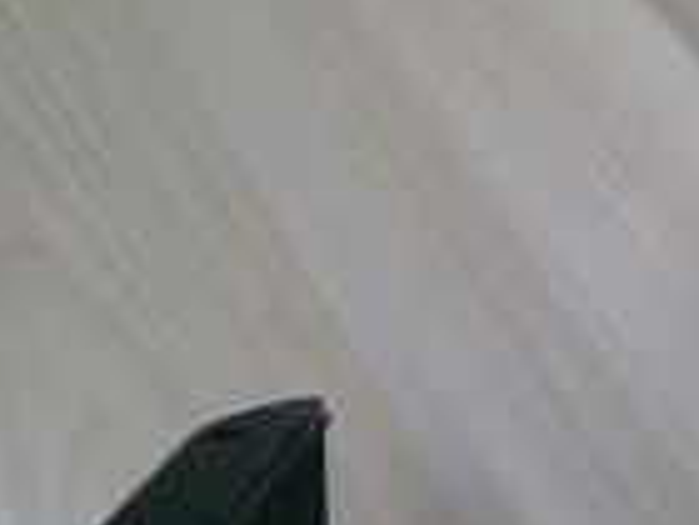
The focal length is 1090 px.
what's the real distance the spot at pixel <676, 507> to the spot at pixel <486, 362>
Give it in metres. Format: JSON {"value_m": 0.034}
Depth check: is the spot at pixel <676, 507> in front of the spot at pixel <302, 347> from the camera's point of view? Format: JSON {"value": true}
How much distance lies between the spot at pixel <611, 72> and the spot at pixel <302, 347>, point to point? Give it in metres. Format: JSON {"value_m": 0.068}
